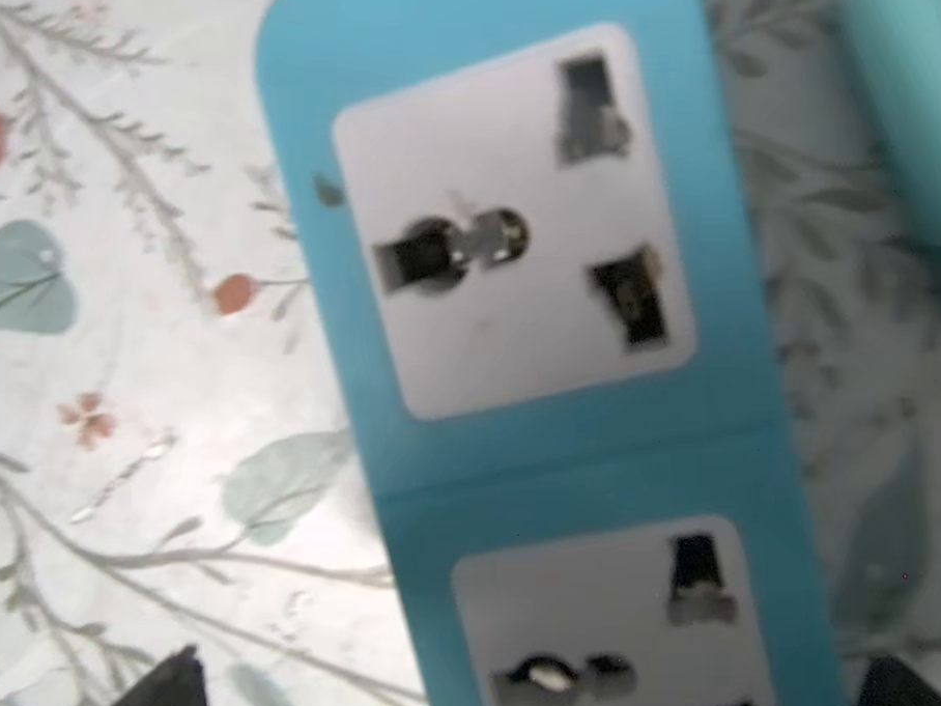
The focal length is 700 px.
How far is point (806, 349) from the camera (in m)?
0.10
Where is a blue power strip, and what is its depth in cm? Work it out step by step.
Pixel: (593, 513)
Endpoints: (368, 478), (781, 393)
Size in the image = √((781 - 368)² + (478 - 393)²) = 422 px
Actual size ≈ 4.7 cm
Distance = focal length · actual size / size in the image = 700 · 4.7 / 422 = 7.8 cm
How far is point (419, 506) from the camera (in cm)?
8.0
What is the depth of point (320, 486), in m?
0.12
